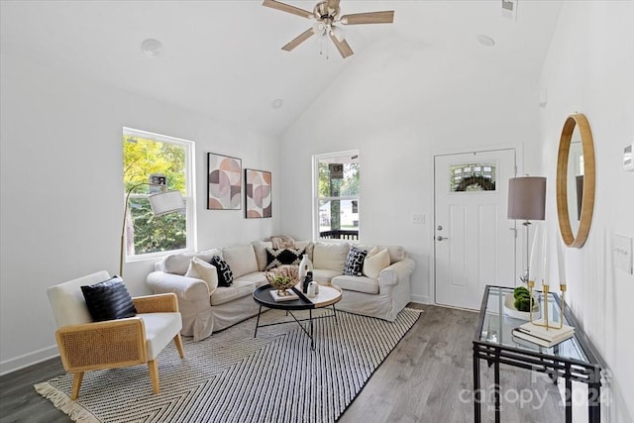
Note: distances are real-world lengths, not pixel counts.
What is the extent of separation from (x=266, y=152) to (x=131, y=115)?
227cm

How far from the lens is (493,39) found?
3.14 meters

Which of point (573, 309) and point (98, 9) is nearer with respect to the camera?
point (573, 309)

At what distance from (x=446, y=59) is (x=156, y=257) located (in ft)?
14.3

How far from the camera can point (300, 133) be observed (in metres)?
5.55

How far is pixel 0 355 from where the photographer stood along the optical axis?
2680mm

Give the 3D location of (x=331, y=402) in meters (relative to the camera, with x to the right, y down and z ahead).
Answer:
(0.10, 1.30, 2.23)

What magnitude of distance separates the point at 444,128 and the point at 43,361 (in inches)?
195

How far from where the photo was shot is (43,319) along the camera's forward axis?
9.65ft

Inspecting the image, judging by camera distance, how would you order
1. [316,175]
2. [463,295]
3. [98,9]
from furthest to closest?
[316,175]
[463,295]
[98,9]

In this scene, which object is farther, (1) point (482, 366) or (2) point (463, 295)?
(2) point (463, 295)

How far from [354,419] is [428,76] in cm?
407

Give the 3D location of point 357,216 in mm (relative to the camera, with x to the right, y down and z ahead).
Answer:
(624, 77, 5109)

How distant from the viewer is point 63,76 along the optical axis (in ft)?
10.0

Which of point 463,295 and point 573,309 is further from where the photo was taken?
point 463,295

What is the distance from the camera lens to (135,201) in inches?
145

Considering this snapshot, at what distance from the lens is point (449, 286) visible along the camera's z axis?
14.1ft

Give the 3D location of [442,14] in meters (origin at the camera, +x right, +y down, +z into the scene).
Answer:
(1.19, -1.88, 3.13)

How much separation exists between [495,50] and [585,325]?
9.43 feet

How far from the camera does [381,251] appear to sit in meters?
4.26

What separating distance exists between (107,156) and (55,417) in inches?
91.5

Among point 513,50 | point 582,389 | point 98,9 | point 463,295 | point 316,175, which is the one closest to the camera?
point 582,389

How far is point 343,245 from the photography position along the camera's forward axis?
4746 millimetres
